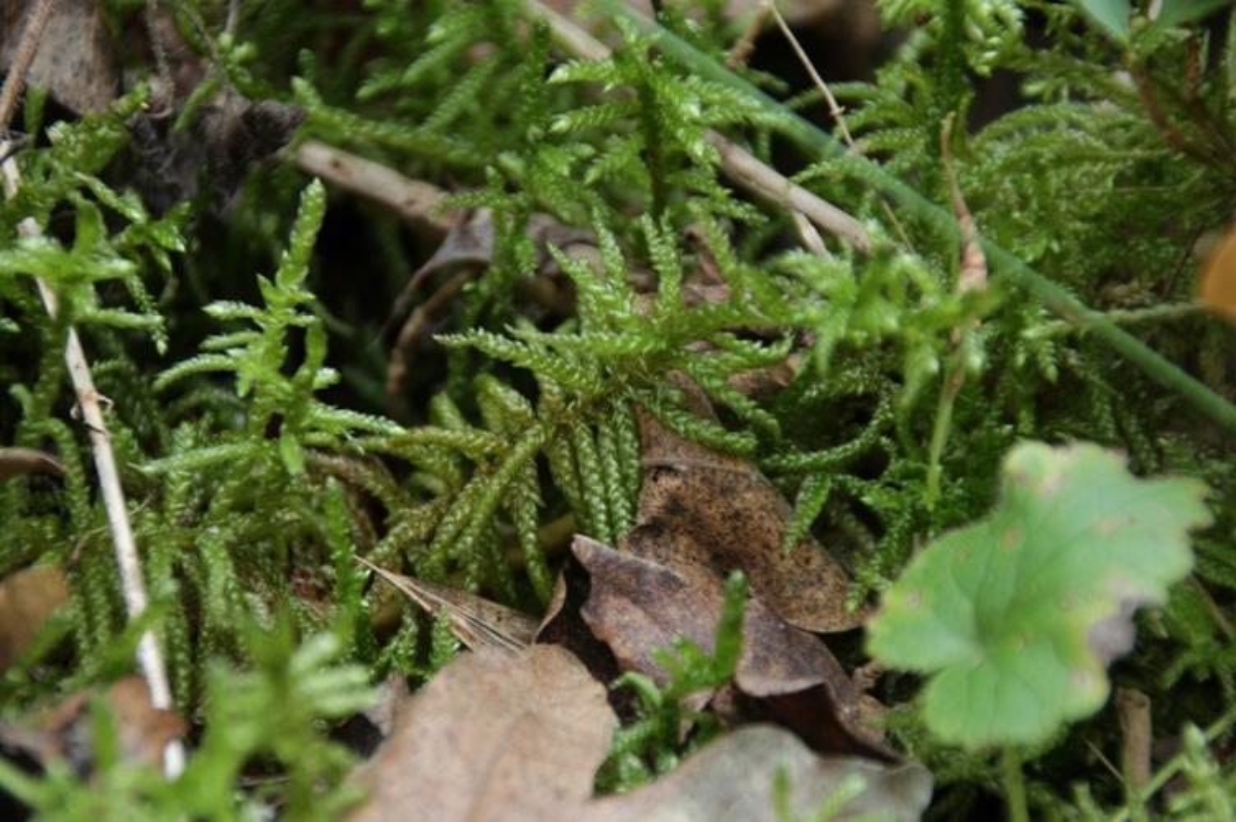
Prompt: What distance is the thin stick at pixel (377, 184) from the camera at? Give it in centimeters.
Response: 21.6 cm

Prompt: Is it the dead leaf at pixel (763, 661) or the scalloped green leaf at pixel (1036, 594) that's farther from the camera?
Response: The dead leaf

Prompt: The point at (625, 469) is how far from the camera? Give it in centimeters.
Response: 18.1 cm

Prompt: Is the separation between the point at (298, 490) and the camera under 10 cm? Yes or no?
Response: No

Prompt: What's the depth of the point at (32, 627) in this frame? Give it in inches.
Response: 6.2 in

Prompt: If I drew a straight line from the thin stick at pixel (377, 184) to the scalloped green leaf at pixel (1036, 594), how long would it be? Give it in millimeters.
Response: 101 mm

